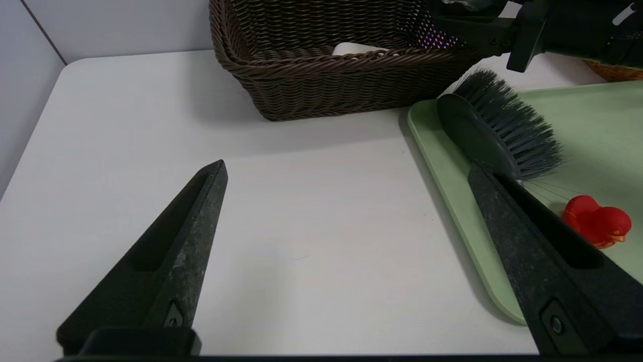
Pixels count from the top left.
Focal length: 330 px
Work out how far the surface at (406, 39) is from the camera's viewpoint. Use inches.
18.7 inches.
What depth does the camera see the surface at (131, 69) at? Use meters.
0.437 meters.
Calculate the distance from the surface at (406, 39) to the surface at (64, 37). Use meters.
0.467 meters.
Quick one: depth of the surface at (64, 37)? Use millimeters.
421 millimeters.
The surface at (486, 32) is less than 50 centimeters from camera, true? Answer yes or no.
Yes.
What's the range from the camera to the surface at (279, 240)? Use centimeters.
29.5 centimeters.
